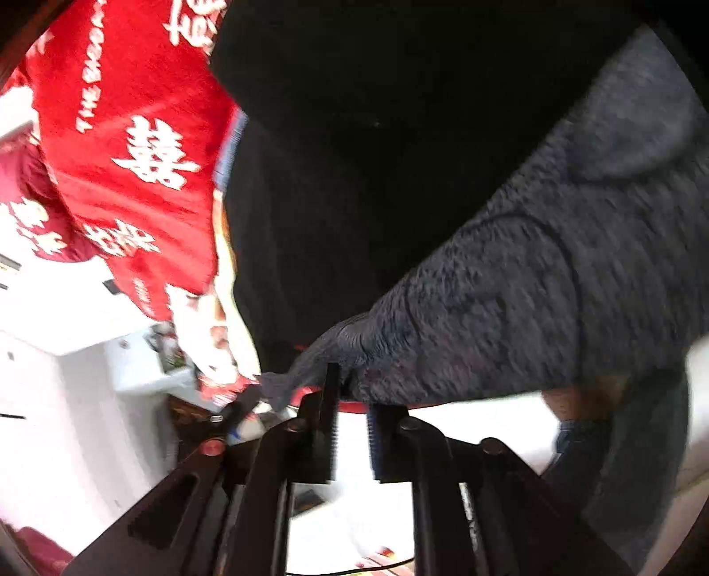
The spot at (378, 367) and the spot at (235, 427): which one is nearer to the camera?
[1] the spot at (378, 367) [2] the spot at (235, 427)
1
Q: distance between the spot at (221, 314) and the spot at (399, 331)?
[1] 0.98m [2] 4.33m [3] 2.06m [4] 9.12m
1
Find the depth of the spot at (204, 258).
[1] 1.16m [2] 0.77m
2
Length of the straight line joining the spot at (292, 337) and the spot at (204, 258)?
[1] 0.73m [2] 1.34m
1
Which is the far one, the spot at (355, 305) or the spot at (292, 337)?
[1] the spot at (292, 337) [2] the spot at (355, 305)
1
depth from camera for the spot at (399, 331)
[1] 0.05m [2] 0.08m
2
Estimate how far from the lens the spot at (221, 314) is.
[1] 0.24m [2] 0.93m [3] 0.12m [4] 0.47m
2
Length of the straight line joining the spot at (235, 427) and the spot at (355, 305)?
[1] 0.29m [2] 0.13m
2
